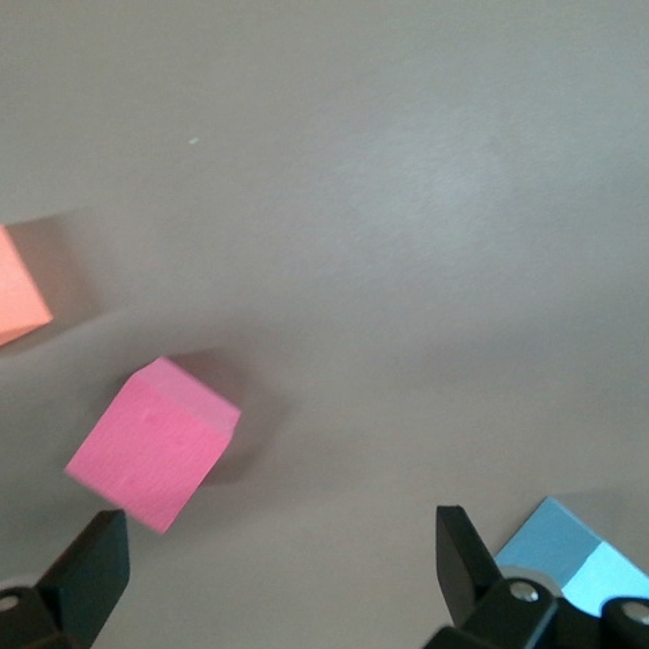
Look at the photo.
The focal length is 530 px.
[request] Is the arm lined up on the red block @ (153, 442), give or take 0.03 metres?
A: Yes
B: No
[reply] B: No
[request] distance from camera to the red block @ (153, 442)?
A: 0.26 metres
B: 0.18 metres
C: 0.37 metres
[reply] A: 0.26 metres
